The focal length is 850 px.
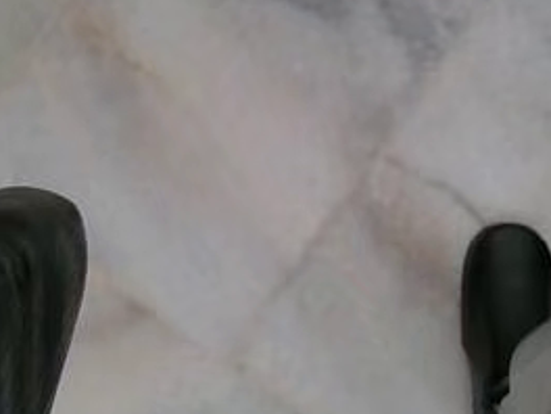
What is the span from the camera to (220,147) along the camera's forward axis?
64.5cm

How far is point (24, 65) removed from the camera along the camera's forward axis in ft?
2.153

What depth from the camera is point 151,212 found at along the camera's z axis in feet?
2.128

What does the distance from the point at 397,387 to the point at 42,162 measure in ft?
1.048

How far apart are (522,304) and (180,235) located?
25.6 centimetres

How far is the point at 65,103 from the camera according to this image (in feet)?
2.145

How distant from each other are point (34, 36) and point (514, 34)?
36.9 cm

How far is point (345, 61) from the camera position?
63.9 centimetres

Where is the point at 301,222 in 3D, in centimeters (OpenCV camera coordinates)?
(2.1, 1.2, 64.1)

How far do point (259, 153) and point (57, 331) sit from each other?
0.553 meters

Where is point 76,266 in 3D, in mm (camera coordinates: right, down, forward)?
(-24, 7, 102)

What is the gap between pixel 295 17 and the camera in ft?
2.104

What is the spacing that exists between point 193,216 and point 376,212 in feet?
0.456

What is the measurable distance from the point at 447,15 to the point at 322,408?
31.0 centimetres

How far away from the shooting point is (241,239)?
0.644m

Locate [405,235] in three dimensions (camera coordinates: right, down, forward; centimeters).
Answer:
(9.9, 2.1, 63.6)

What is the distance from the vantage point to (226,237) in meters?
0.644

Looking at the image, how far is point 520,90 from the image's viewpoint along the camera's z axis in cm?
63.1
